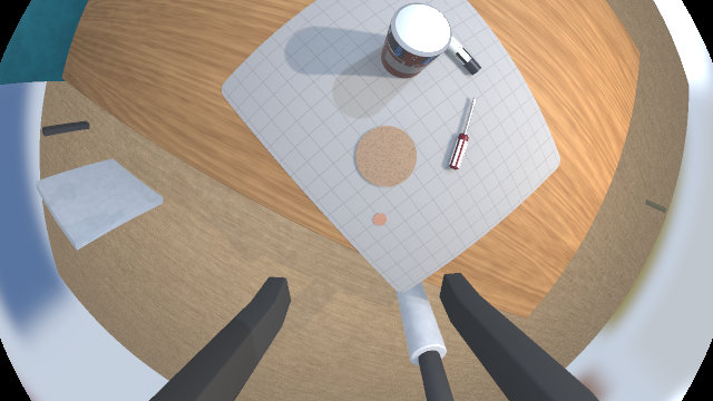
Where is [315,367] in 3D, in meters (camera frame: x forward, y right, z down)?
(1.740, -0.363, 1.486)

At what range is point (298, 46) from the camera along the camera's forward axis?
0.987 feet

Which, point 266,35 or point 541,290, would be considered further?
point 541,290

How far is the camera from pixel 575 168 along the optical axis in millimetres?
349

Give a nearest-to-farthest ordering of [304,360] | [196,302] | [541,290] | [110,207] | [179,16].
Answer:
[179,16] → [541,290] → [110,207] → [196,302] → [304,360]

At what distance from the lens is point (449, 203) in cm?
37.1

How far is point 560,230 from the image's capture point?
389mm

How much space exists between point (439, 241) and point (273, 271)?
1300mm

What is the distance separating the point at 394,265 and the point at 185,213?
153.0 centimetres

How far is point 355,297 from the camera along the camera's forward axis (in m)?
1.481

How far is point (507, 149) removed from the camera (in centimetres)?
34.3

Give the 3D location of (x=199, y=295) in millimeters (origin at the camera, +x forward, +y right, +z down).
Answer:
(1530, -1269, 772)

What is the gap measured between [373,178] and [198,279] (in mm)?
1785

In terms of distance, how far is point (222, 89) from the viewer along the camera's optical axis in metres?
0.318

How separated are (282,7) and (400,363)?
7.577ft

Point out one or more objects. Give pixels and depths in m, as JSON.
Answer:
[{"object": "can", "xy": [414, 39], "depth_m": 0.194}, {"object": "coin", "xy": [379, 218], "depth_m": 0.378}, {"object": "battery", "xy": [464, 57], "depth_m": 0.285}, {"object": "coaster", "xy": [386, 156], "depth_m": 0.347}, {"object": "screwdriver", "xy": [461, 143], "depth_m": 0.327}]

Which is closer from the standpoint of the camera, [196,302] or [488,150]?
[488,150]

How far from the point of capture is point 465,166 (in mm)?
353
